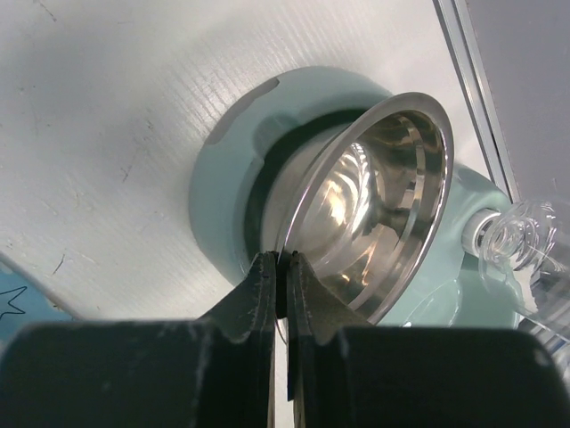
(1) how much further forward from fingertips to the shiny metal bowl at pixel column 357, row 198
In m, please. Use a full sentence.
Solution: The remaining forward travel before the fingers are even with the shiny metal bowl at pixel column 357, row 198 is 0.060 meters.
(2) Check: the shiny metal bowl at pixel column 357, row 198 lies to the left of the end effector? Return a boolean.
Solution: False
